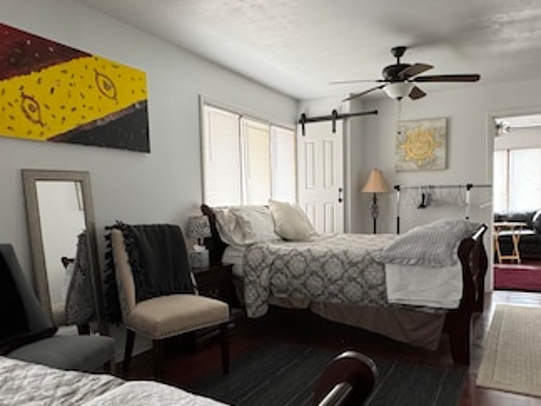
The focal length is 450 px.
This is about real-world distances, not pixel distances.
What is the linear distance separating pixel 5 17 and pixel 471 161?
15.0 feet

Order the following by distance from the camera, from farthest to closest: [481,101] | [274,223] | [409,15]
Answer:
[481,101], [274,223], [409,15]

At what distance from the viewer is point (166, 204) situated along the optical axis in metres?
3.56

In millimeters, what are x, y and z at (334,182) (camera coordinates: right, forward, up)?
(786, 5452, 224)

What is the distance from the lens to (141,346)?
3231mm

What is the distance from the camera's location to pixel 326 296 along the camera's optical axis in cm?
334

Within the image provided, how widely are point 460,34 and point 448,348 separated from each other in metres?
2.37

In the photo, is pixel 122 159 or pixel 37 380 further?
pixel 122 159

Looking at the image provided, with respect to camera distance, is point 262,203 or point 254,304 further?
point 262,203

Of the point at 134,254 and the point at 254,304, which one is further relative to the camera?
the point at 254,304

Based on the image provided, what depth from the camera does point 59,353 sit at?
194 centimetres

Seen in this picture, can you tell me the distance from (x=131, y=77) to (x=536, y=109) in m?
4.09

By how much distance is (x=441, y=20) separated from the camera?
3.24 metres

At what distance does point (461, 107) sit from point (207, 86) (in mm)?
2963

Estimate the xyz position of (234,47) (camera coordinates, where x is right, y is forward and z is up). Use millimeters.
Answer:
(-280, 3759, 1239)

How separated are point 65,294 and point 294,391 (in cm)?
148

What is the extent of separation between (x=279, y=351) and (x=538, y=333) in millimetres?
2072

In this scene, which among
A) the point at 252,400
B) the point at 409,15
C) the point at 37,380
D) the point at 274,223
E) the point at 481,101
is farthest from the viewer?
the point at 481,101

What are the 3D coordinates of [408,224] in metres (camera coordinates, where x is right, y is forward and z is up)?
(1.74, 5.60, -0.29)

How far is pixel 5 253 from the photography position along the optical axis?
7.35ft

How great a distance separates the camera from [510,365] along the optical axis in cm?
285

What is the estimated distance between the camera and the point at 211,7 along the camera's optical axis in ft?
9.82

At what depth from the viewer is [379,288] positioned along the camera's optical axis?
311 cm
